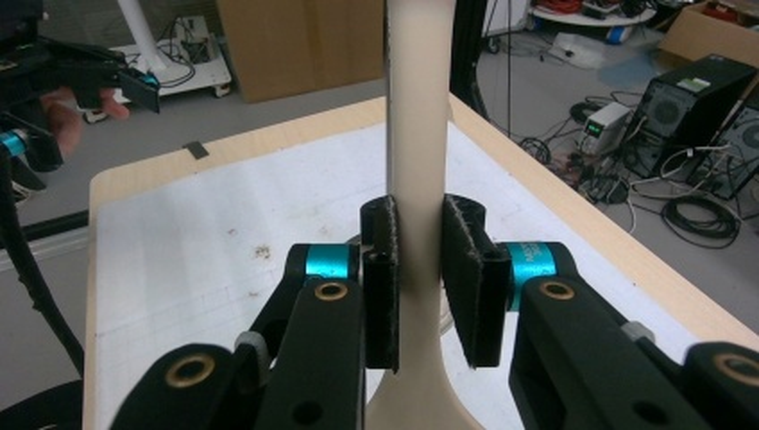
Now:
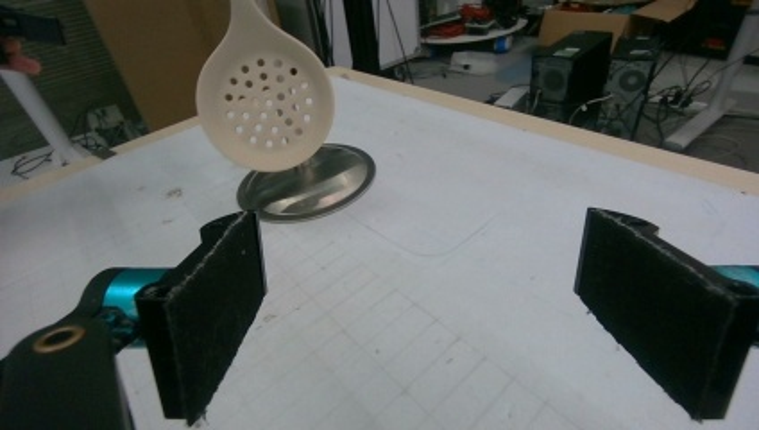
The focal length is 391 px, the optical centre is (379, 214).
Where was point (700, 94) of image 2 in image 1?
out of view
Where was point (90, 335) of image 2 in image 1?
on the gripper
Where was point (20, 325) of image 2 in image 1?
[120, 391]
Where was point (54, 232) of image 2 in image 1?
[151, 267]
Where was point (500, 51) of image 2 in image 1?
[613, 42]
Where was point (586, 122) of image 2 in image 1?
[683, 166]
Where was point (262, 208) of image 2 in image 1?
hidden
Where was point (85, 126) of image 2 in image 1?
[172, 33]
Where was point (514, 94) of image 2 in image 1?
[614, 110]
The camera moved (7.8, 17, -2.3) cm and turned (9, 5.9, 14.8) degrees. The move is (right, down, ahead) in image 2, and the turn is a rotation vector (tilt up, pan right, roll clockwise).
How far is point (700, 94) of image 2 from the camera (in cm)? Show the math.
In image 1: out of view, so can't triangulate
Depth by eye: about 175.0 cm
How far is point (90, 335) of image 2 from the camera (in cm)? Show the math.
In image 1: it moves with the camera, so can't triangulate
Depth by eye: about 5.8 cm
